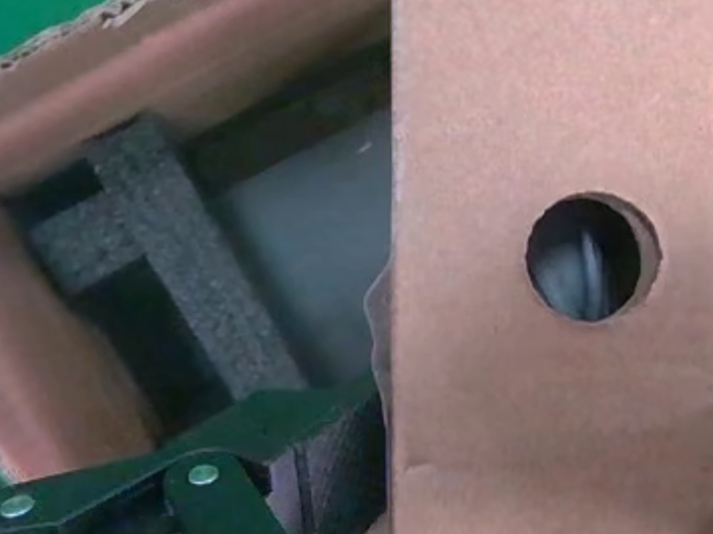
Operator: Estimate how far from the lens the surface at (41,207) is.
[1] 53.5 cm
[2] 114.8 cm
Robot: [1] 53.5 cm
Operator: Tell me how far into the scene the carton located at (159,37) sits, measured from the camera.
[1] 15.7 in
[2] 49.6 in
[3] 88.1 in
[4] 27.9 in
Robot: [1] 15.7 in
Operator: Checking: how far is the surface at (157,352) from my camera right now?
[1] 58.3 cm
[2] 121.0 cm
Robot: [1] 58.3 cm
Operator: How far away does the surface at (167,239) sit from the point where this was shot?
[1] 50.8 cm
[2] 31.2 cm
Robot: [1] 50.8 cm
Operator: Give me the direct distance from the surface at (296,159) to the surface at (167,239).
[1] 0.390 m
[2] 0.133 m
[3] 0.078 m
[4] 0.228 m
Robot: [2] 0.133 m
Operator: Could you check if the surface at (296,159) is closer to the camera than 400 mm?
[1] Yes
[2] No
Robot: [2] No
